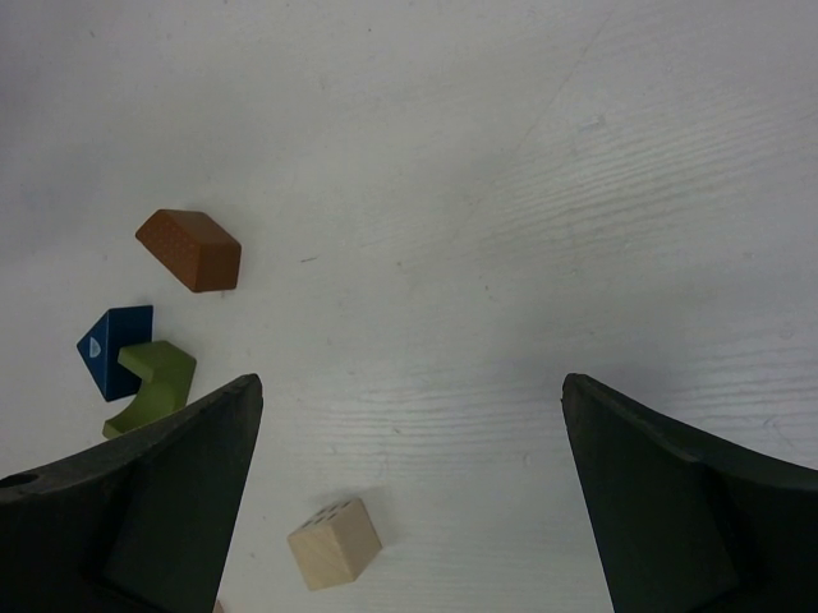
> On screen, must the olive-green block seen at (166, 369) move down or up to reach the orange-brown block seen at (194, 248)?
up
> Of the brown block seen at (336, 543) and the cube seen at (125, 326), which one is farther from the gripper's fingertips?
the cube
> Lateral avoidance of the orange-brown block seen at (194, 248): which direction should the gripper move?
right
